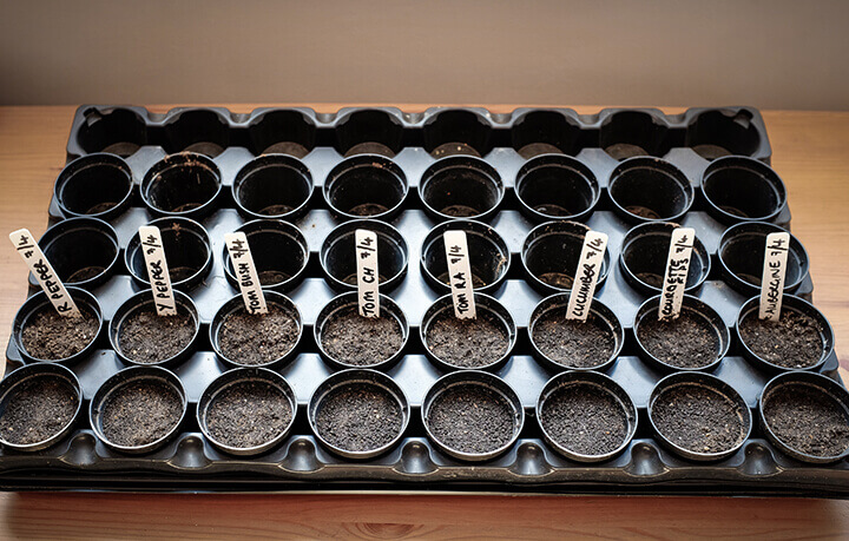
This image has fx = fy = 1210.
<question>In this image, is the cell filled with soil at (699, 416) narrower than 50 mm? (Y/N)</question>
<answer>N</answer>
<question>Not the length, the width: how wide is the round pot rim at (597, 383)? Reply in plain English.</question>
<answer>Measured across, the round pot rim at (597, 383) comes to 66 mm.</answer>
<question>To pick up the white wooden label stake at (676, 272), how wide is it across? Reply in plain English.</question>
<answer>The real-world width of the white wooden label stake at (676, 272) is close to 14 mm.</answer>
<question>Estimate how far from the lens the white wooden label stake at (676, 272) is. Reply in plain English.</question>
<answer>The camera sees the white wooden label stake at (676, 272) at a depth of 778 mm.</answer>
